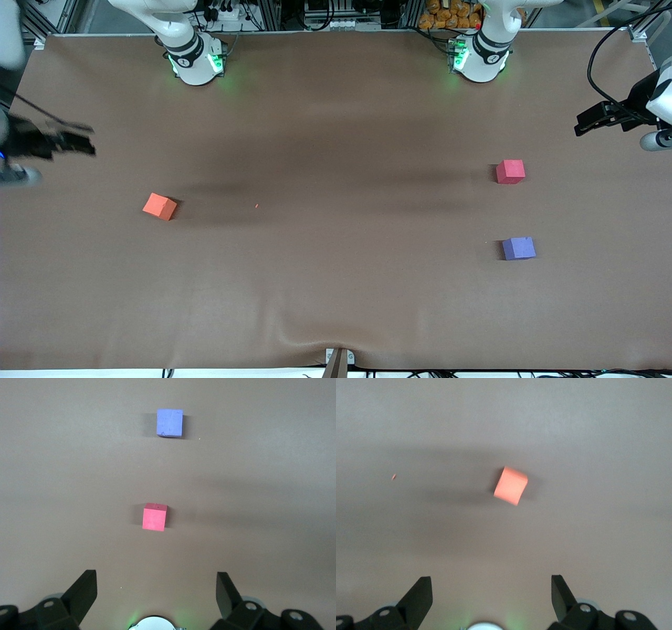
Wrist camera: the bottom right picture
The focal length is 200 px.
Say how the jaws should travel, in their own frame, to arrive at the orange block seen at (511, 485). Give it in m. A rough figure will do. Format: JSON Count right and down and forward as positive.
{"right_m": 0.03, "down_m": -0.07, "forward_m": 0.32}
